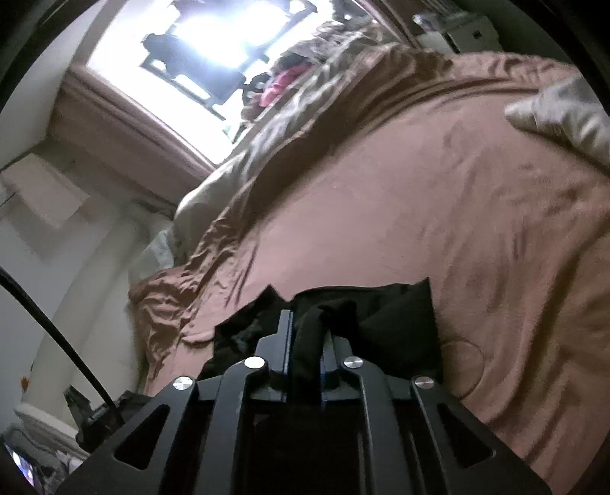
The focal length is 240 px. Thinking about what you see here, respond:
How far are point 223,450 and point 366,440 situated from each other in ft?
0.12

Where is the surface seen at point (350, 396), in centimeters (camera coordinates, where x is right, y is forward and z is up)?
(1.7, 7.0, -4.9)

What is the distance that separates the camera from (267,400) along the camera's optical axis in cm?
6.9

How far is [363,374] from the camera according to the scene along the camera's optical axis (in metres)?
0.07

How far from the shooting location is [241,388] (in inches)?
2.67

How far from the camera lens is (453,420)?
0.05 m

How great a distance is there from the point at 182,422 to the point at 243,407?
0.02 m

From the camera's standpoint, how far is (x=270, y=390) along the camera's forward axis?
0.243 ft

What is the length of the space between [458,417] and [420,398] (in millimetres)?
16

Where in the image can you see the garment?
(397, 320)

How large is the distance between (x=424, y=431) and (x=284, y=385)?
0.05m

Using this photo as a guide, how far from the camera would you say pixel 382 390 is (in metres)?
0.07

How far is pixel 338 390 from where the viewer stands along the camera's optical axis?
0.244ft

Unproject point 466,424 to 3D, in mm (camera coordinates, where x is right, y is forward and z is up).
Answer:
(48, 44, -50)

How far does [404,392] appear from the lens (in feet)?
0.22
